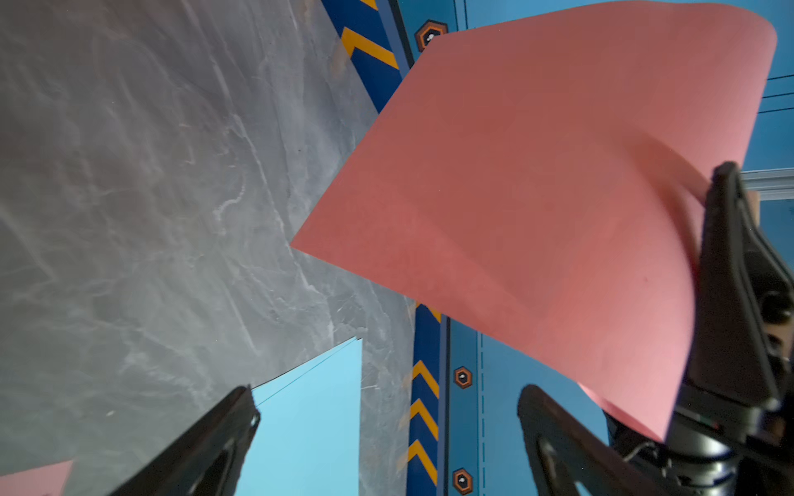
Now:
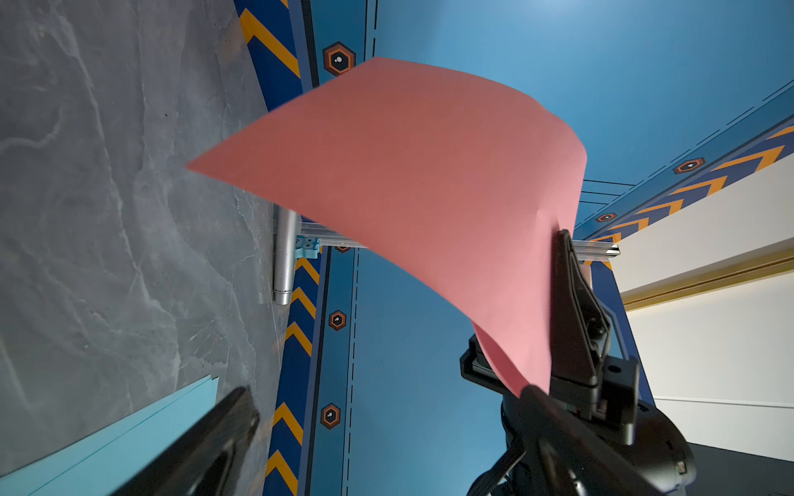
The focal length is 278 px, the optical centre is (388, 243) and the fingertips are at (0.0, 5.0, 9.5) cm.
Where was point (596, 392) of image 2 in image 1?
[758, 411]
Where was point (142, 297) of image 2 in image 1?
[303, 284]
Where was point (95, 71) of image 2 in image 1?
[255, 140]
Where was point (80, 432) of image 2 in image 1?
[282, 369]
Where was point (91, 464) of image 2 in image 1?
[290, 389]
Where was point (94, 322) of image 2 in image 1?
[279, 303]
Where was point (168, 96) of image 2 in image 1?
[298, 135]
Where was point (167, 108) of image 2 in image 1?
[299, 145]
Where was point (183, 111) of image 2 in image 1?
[310, 142]
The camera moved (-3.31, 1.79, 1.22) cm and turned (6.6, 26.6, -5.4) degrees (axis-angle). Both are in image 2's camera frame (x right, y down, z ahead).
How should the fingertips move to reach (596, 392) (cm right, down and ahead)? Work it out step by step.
Same point in image 1: (758, 411)
Lens distortion: small
With the camera's turn undone = (758, 411) rotated by (-6.6, -26.6, 5.4) degrees = (526, 411)
Shift in x = 526 − 596 = -70 px
Pixels from centre = 526 − 388 = 138 px
Depth = (focal length × move right − pixels from centre × move ahead) ÷ shift = (278 × (-3.31) − 138 × 1.22) ÷ (-70) = (-920.18 − 168.36) ÷ (-70) = -1088.54 ÷ (-70) = 15.6 cm
Right of the camera ≈ 11.7 cm
Down from the camera ≈ 7.9 cm
From the fingertips = (right, down, depth) − fingertips = (11.7, 7.9, 15.6) − (0.0, 5.0, 9.5) = (11.7, 2.9, 6.1) cm
Between the fingers? no
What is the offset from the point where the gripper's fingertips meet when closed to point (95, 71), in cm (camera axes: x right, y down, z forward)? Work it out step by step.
Same point in image 1: (255, 140)
Lens distortion: small
With the camera's turn undone = (255, 140) rotated by (-6.6, -26.6, 5.4) degrees = (61, 115)
Shift in y = 115 − 71 = 44 px
Pixels from centre = 115 − 243 = -128 px
Depth = (focal length × move down − pixels from centre × move ahead) ÷ shift = (278 × 1.79 − (-128) × 1.22) ÷ 44 = (497.62 − (-156.16)) ÷ 44 = 653.78 ÷ 44 = 14.9 cm
Right of the camera ≈ -15.8 cm
Down from the camera ≈ -8.7 cm
From the fingertips = (right, down, depth) − fingertips = (-15.8, -8.7, 14.9) − (0.0, 5.0, 9.5) = (-15.8, -13.7, 5.4) cm
Between the fingers? no
